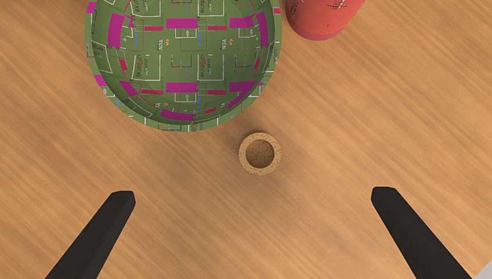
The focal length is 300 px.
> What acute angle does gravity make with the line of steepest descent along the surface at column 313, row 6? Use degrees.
0 deg
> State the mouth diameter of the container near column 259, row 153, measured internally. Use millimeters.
21 mm
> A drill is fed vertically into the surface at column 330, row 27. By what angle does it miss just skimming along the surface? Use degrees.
0 deg
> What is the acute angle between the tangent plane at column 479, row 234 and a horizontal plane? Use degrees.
0 deg
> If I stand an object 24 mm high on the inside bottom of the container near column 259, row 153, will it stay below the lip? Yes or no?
No
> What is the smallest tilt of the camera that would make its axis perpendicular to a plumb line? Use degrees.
88 deg
